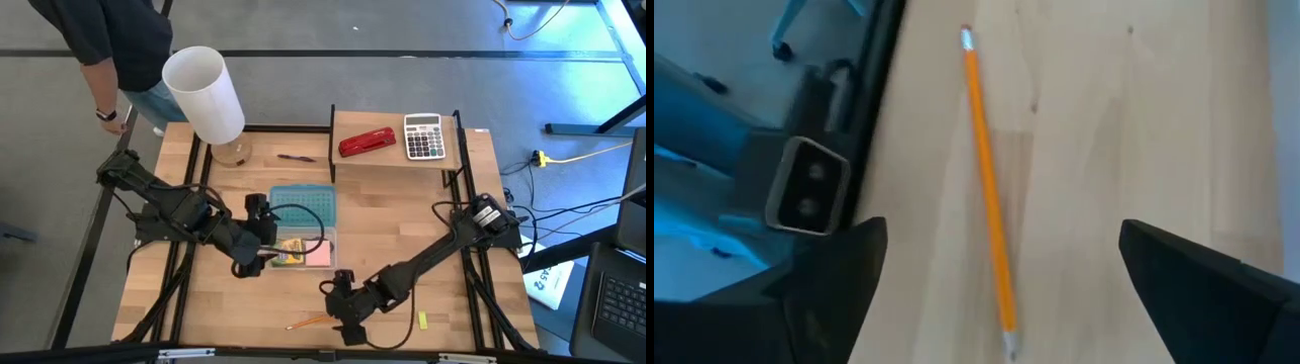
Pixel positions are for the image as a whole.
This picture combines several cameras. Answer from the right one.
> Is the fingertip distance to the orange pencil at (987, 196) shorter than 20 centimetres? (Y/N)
Y
